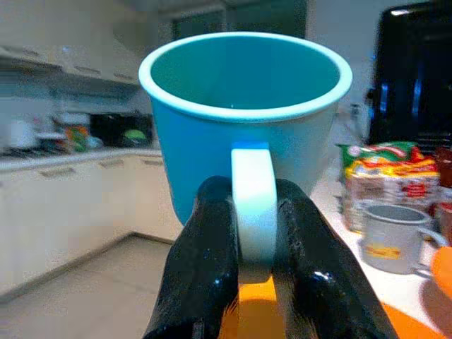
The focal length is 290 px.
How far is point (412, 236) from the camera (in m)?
0.375
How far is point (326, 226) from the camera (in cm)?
6.6
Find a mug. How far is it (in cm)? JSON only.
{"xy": [244, 100], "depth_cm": 15.7}
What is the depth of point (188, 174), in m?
0.109
